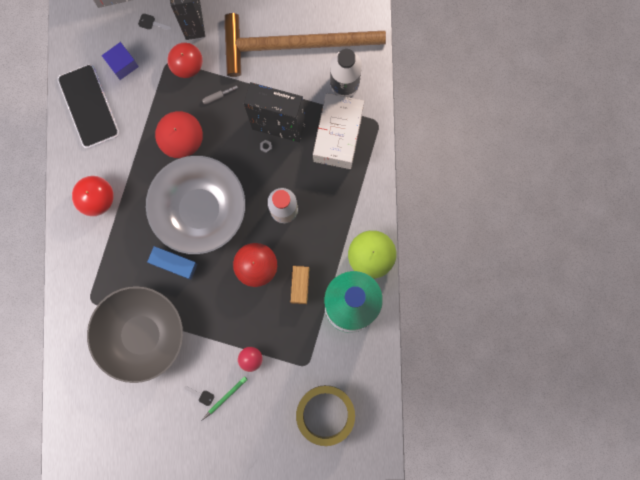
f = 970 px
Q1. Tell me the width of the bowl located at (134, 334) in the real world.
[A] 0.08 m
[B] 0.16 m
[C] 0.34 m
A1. [B]

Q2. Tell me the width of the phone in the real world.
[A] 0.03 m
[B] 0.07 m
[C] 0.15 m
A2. [B]

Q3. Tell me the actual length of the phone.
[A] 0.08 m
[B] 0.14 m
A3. [B]

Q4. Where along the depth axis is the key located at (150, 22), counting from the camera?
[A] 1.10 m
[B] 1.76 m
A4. [B]

